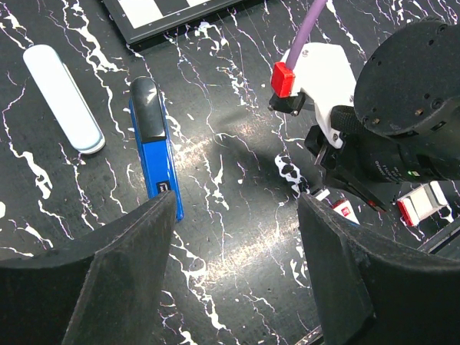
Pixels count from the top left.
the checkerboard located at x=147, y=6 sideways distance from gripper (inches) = 4.1 left
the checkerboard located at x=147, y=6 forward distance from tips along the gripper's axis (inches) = 10.7
